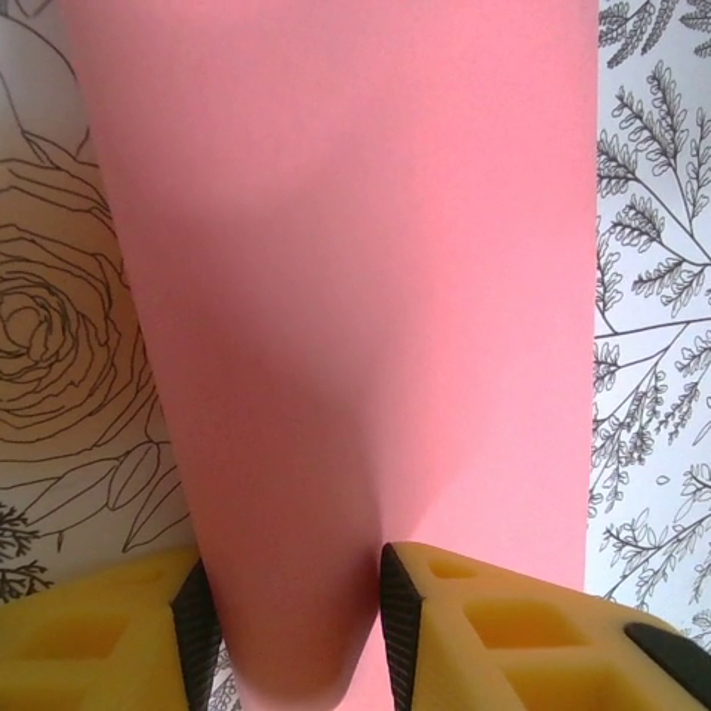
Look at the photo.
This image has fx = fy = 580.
(1) how far is the paper at [356, 296] away from the gripper tips
Solution: 4.5 cm
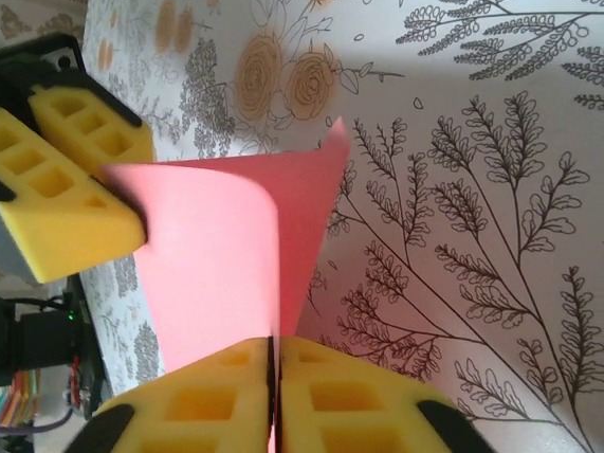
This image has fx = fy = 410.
(2) how far is the pink paper plane at [213, 252] away from the gripper tips
Solution: 3.5 cm
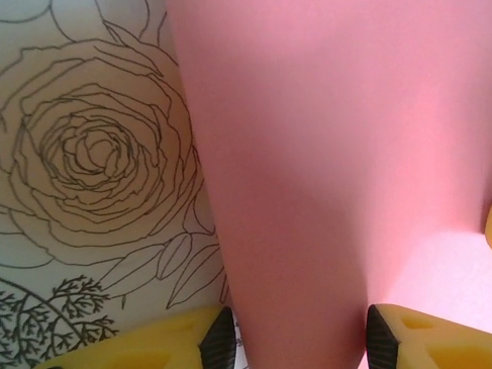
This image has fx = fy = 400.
(3) how far is the paper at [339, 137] away from the gripper tips
Solution: 4.4 cm
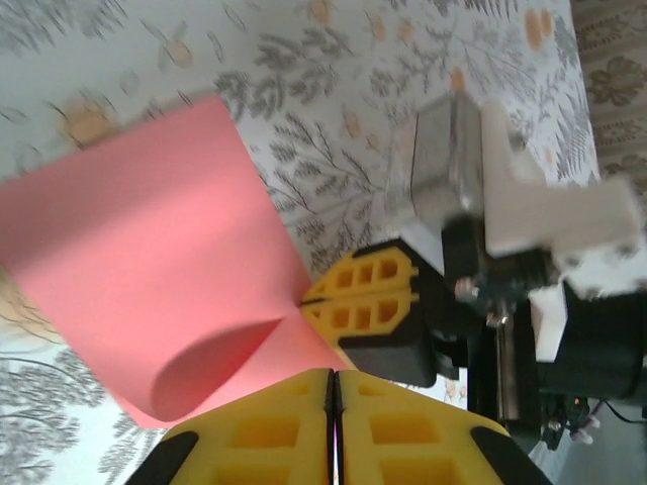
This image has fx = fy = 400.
(4) how far is the paper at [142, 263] away from the gripper tips
Solution: 9.6 cm
